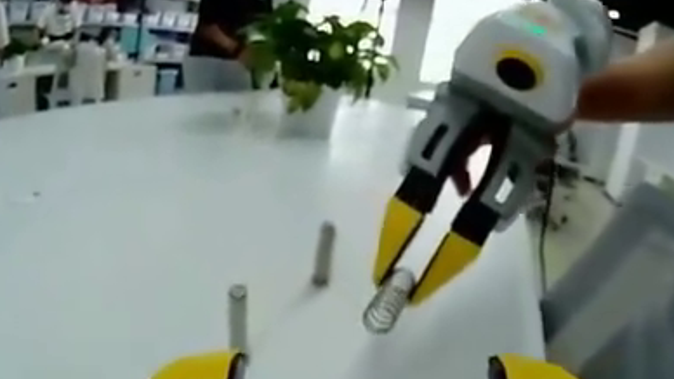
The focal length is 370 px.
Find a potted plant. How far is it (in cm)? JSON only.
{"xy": [329, 58], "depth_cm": 81.0}
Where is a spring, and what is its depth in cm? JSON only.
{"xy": [386, 306], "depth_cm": 17.3}
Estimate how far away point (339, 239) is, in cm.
40.8
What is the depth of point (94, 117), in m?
0.741
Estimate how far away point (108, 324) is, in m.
0.201
